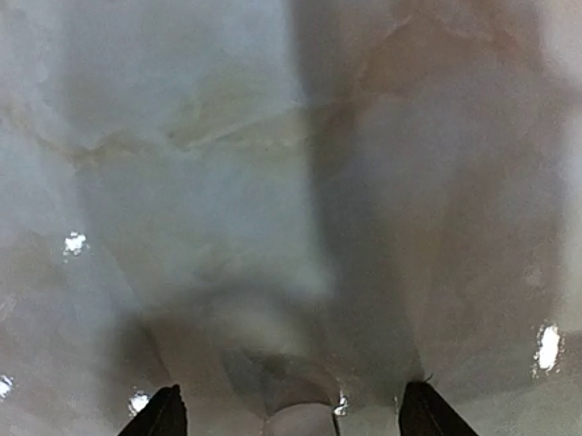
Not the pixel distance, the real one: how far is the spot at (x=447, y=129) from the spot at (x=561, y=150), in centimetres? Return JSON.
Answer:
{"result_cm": 2.2}
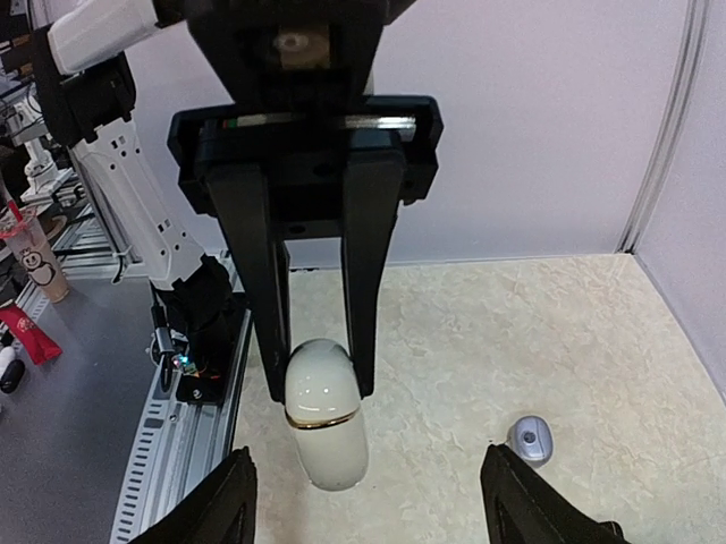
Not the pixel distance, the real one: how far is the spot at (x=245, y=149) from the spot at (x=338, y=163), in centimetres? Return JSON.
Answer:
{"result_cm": 3.1}
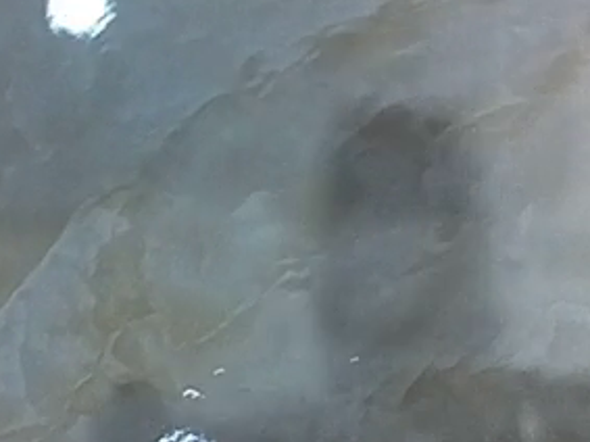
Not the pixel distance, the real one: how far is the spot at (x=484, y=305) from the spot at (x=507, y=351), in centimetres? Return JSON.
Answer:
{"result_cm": 1.6}
